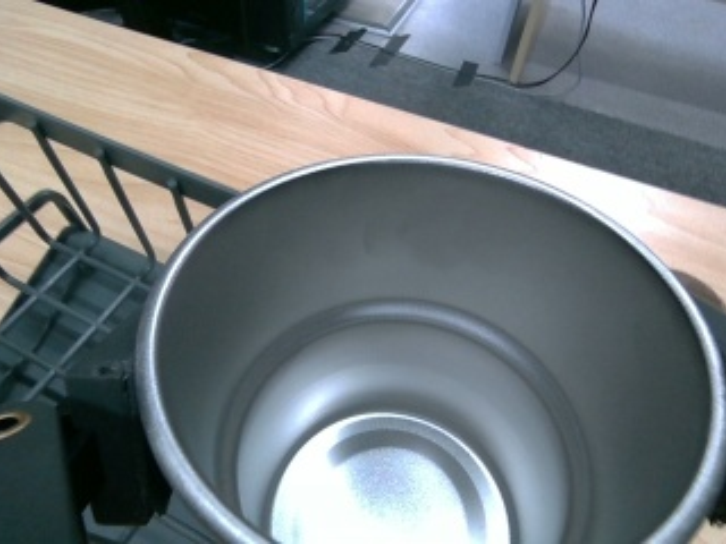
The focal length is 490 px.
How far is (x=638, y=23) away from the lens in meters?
1.615

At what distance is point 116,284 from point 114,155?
2.53 inches

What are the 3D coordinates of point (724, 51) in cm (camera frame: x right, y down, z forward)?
(115.3, -70.5, 153.7)

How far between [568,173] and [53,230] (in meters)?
0.289

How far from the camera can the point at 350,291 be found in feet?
0.327

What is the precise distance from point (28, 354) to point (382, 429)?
0.413 feet

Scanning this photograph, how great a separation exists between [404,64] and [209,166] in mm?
1306

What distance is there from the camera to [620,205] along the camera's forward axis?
10.92 inches

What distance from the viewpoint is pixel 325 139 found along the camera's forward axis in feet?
1.000

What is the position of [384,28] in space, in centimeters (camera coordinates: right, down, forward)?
(7.0, -77.9, 156.8)

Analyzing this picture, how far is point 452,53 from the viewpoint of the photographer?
4.890 feet

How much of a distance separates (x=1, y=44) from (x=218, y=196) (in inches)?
13.34

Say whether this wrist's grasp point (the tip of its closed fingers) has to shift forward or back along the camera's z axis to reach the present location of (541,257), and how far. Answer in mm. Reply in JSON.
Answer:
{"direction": "back", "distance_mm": 25}

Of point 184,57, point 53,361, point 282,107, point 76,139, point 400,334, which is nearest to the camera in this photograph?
point 400,334

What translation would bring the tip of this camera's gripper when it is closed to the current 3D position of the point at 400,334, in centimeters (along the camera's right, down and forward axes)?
(-0.3, 0.7, -0.5)

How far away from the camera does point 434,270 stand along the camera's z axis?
0.098 metres

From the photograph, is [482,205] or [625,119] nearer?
[482,205]

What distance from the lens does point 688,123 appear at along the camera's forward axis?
4.355ft

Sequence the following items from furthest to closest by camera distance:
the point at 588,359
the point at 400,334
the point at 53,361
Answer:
the point at 53,361 > the point at 400,334 > the point at 588,359

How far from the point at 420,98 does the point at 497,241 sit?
4.456 feet

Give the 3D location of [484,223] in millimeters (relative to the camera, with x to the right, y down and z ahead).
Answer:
(22, -9, 89)

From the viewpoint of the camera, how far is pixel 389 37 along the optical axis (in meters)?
1.539

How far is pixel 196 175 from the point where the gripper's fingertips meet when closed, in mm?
71

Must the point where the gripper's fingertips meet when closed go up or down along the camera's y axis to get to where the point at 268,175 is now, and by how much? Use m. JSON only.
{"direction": "up", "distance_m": 0.062}

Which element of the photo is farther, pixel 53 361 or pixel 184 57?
pixel 184 57

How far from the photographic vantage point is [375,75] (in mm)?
1412
